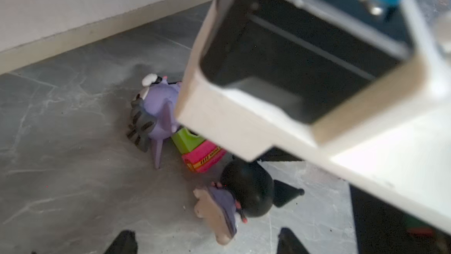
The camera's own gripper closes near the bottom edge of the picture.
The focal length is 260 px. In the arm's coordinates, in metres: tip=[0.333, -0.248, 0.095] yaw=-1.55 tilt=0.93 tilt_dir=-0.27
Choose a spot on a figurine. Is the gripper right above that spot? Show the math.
Figurine: pixel (248, 192)
Spot straight below the gripper: (157, 234)
Gap right in the image ≈ 0.047 m
Gap up in the image ≈ 0.021 m
Image right, in the arm's axes = (cos(yaw), sin(yaw)) = (cos(-1.55), sin(-1.55)) = (0.021, -1.000)
Image up, in the arm's axes = (-sin(yaw), cos(yaw)) = (1.000, 0.021)
Move = gap right * image right + gap up * image up = 0.047 * (0.021, -1.000) + 0.021 * (1.000, 0.021) = (0.022, -0.047) m
Goal = tip + move = (0.333, -0.248) + (0.022, -0.047) = (0.355, -0.295) m
Distance to move = sqrt(0.022^2 + (-0.047)^2) = 0.052 m
Lined up (within 0.02 m)? 0.052 >= 0.02, so no
